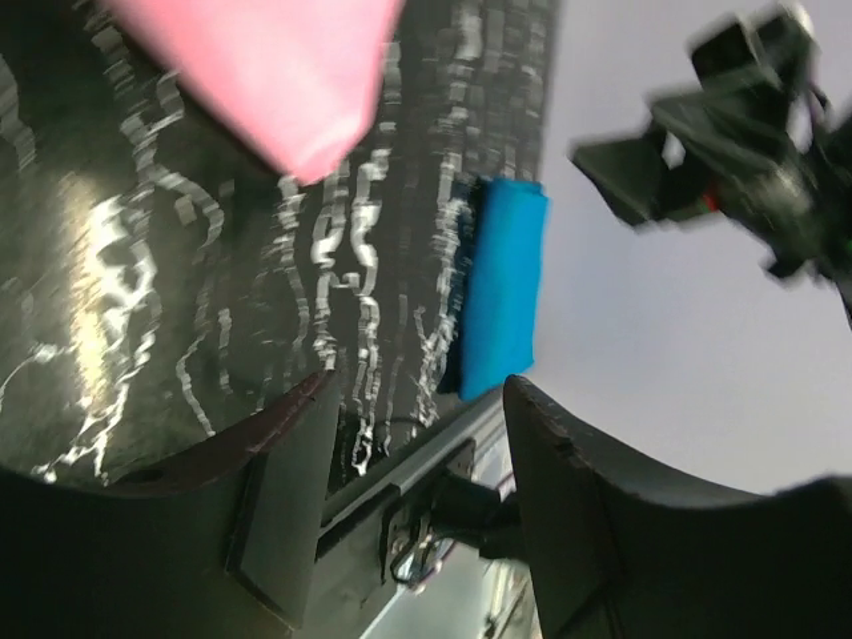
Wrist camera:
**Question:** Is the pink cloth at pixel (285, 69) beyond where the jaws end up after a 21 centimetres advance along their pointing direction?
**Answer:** No.

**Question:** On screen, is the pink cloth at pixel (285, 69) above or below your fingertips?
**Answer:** Above.

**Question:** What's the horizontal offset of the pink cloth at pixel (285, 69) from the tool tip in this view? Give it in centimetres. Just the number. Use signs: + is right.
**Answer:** -5.9

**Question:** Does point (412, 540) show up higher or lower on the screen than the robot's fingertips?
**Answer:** Lower.

